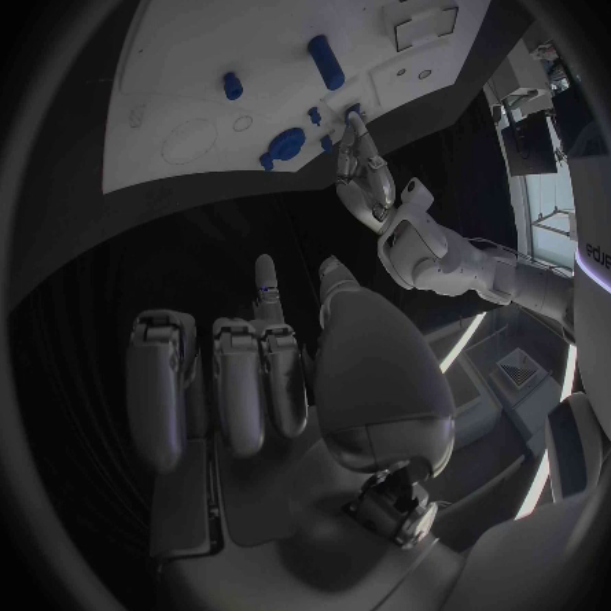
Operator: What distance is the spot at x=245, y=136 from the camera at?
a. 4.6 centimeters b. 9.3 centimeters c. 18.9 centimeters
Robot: c
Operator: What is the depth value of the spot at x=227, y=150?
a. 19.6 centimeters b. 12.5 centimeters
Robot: a
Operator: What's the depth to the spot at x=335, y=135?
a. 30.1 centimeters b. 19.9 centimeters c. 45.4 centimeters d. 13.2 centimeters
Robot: a
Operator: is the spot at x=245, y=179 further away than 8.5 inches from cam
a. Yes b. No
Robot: a
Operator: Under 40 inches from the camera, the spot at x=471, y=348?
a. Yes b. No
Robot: b
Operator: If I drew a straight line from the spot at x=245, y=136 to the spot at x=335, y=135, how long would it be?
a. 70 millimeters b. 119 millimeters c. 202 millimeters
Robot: c
